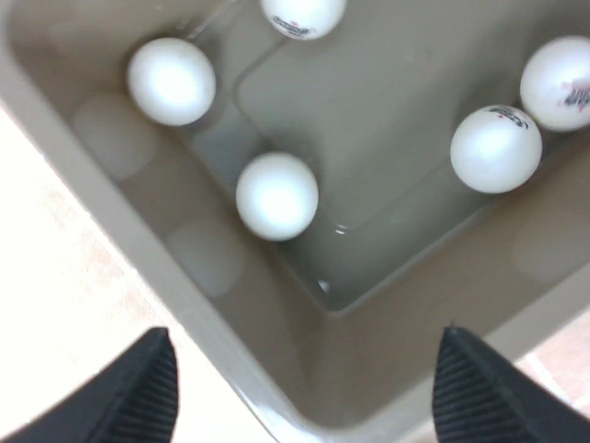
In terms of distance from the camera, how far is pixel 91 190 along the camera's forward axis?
0.196 m

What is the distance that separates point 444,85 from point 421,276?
9.6cm

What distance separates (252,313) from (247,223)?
0.054 meters

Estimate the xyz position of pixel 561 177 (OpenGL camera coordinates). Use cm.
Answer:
(12.6, 2.1, -26.4)

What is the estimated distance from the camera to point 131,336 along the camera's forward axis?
0.296 meters

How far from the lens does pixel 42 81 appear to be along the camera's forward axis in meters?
0.201

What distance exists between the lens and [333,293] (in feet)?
0.933

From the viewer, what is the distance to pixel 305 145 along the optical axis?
282mm

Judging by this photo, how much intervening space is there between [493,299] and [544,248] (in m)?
0.030

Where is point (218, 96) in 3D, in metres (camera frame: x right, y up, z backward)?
(-0.039, 0.063, -0.283)

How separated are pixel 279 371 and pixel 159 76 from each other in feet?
0.445

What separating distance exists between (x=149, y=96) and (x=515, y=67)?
6.93 inches

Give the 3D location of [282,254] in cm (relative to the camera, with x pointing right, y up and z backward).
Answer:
(-0.6, -1.7, -28.5)

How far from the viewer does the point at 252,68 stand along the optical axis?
0.923 feet

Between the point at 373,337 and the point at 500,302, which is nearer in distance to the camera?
the point at 500,302

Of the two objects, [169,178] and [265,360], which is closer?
[265,360]

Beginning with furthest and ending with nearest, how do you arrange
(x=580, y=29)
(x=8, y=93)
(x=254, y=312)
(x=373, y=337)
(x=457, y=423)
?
(x=580, y=29)
(x=373, y=337)
(x=254, y=312)
(x=8, y=93)
(x=457, y=423)

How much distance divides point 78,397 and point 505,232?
0.705ft

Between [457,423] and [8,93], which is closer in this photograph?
[457,423]

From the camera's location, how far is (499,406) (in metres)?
0.091

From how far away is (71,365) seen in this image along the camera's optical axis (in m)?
0.299

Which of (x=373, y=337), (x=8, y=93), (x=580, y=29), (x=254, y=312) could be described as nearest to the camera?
(x=8, y=93)

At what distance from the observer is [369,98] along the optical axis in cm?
28.0
